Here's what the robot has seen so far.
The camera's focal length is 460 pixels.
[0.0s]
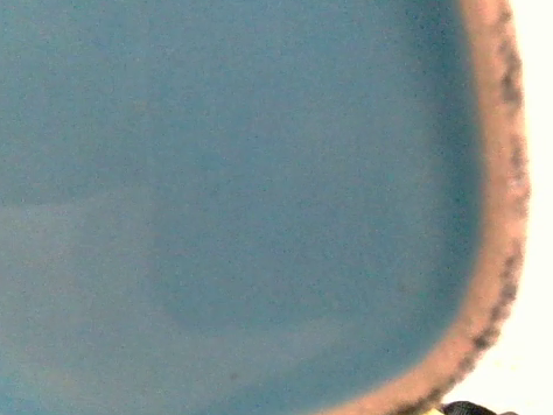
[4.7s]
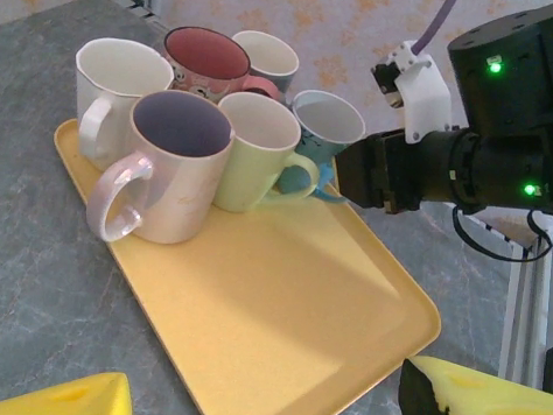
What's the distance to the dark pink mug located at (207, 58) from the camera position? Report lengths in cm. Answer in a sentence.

The dark pink mug located at (207, 58) is at a depth of 45.9 cm.

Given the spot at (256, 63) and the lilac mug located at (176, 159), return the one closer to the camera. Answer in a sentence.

Of the spot at (256, 63) and the lilac mug located at (176, 159), nearest the camera position is the lilac mug located at (176, 159).

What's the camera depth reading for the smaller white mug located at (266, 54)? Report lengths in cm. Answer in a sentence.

The z-distance from the camera to the smaller white mug located at (266, 54) is 52.1 cm.

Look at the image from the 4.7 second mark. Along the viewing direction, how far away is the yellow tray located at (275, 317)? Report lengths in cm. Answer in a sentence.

From where the picture was taken, the yellow tray located at (275, 317) is about 41.8 cm away.

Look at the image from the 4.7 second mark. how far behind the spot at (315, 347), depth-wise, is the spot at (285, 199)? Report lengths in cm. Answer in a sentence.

Behind the spot at (315, 347), at a greater camera distance, sits the spot at (285, 199), by 8.4 cm.

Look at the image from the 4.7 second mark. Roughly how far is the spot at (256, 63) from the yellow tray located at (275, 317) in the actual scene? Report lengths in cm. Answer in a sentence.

Between the spot at (256, 63) and the yellow tray located at (275, 317), the distance is 27.5 cm.

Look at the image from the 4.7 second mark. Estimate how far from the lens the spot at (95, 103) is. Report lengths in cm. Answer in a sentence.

Seen from the camera, the spot at (95, 103) lies at a depth of 36.8 cm.

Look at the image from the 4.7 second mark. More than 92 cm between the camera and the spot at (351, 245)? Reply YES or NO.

NO

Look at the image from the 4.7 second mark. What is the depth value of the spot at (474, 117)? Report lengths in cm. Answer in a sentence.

Relative to the camera, the spot at (474, 117) sits at a depth of 29.6 cm.

